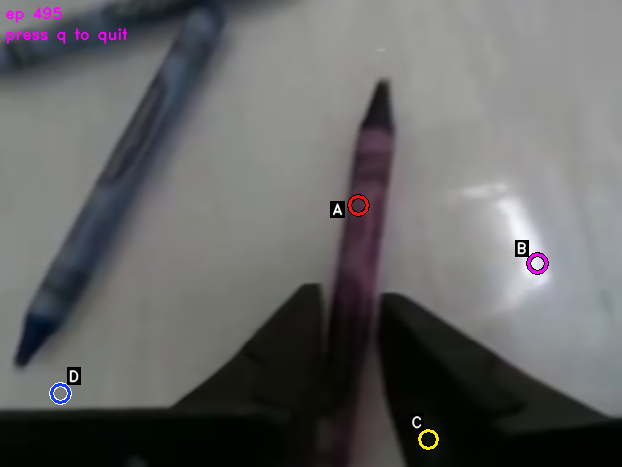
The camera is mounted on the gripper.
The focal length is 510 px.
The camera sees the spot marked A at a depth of 0.091 m.
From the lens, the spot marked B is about 0.088 m away.
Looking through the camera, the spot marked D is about 0.091 m away.
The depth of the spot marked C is 0.076 m.
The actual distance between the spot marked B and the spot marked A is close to 0.032 m.
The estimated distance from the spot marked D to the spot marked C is 0.063 m.
